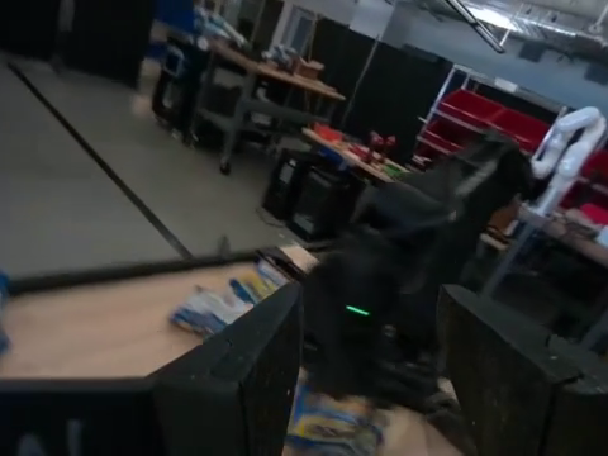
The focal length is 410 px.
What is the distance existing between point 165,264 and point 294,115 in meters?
3.537

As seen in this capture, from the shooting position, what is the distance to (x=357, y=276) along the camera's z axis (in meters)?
0.341

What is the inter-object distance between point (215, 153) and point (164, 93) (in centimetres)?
89.2

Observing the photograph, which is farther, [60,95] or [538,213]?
[60,95]

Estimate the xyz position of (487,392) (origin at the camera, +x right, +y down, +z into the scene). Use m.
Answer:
(0.035, 0.031, 0.075)

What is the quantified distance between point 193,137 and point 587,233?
11.317ft

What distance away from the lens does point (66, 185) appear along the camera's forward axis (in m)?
2.626

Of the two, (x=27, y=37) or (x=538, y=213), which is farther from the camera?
(x=27, y=37)

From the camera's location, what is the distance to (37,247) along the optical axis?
6.604ft

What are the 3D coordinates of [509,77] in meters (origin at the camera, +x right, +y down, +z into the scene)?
(2.395, -1.749, 4.573)

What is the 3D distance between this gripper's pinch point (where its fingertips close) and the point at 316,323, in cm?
25.1

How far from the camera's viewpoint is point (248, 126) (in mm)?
4049

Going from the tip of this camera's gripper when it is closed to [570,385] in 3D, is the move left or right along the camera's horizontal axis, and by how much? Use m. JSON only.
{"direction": "right", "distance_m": 0.018}

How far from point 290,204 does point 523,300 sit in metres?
2.088

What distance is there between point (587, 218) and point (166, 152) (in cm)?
339.4

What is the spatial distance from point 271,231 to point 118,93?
113.35 inches

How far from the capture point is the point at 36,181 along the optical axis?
2537 mm

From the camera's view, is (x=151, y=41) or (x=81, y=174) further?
(x=151, y=41)

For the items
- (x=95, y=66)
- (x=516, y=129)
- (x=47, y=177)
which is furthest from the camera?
(x=95, y=66)

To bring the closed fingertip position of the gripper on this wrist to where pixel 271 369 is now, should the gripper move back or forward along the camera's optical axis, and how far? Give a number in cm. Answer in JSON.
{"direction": "back", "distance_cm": 3.4}

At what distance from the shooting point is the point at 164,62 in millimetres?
4429

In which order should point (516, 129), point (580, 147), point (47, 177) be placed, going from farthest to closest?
point (516, 129) → point (47, 177) → point (580, 147)

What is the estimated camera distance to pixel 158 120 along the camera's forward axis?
4.494m

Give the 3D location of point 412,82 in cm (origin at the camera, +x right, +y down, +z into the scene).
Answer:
(120.4, -160.7, 445.7)

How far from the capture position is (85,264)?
203.4 centimetres

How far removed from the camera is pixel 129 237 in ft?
7.815

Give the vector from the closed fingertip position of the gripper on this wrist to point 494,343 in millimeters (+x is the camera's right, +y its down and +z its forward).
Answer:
(16, 1, -36)
